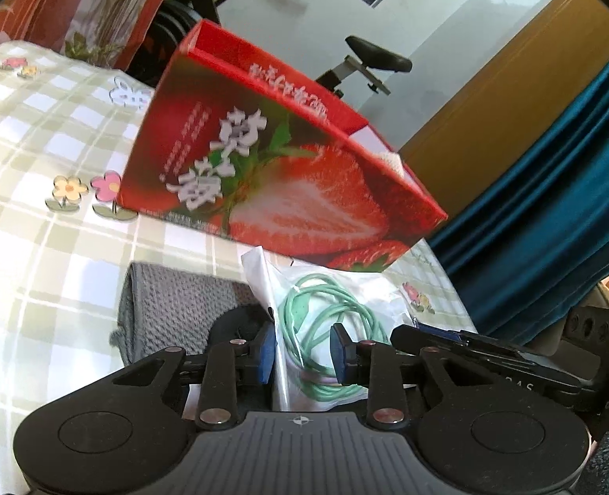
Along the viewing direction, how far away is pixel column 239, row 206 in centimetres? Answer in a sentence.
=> From the lens, pixel column 239, row 206 is about 22.6 centimeters away.
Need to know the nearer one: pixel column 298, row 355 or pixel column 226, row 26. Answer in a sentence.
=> Of pixel column 298, row 355 and pixel column 226, row 26, the camera is closer to pixel column 298, row 355.
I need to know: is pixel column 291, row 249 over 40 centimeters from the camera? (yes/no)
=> no
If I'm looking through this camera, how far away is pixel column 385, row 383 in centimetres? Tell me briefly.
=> Pixel column 385, row 383 sits 7.3 centimeters from the camera.
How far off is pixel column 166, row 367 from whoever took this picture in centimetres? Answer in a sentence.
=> Looking through the camera, pixel column 166, row 367 is about 7.9 centimeters away.
